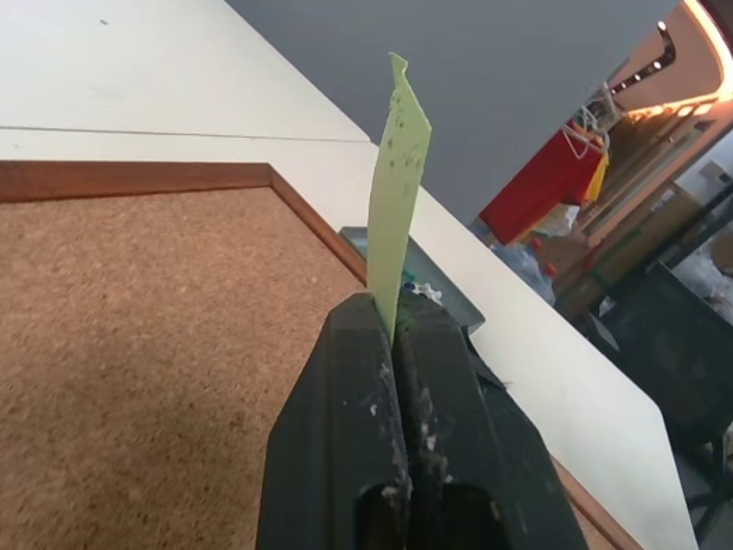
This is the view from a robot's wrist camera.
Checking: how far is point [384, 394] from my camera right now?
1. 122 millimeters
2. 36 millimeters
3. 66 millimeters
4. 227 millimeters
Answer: 3.
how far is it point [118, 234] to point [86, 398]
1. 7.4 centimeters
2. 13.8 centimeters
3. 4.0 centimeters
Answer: 1.
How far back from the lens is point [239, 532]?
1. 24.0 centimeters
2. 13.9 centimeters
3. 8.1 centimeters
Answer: 2.
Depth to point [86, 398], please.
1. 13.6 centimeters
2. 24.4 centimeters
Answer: 1.
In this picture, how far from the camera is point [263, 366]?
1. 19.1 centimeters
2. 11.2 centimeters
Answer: 1.
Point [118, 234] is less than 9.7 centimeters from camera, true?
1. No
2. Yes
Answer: 1.
